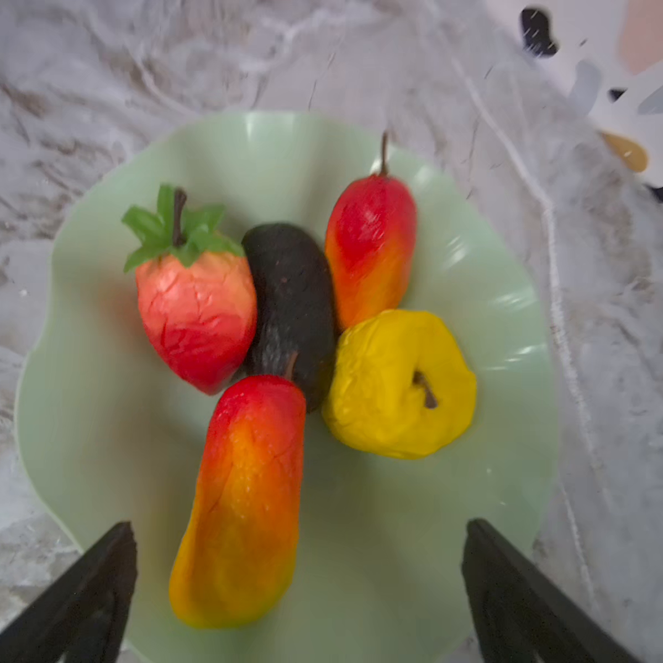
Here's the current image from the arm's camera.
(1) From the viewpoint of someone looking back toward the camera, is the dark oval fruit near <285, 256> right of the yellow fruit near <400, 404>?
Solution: yes
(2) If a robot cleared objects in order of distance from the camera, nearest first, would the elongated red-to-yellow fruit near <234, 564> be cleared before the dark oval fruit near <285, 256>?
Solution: yes
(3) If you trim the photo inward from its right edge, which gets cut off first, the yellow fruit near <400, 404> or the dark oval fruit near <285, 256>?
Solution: the yellow fruit
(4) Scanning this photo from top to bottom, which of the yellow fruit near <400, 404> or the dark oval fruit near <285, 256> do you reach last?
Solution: the yellow fruit
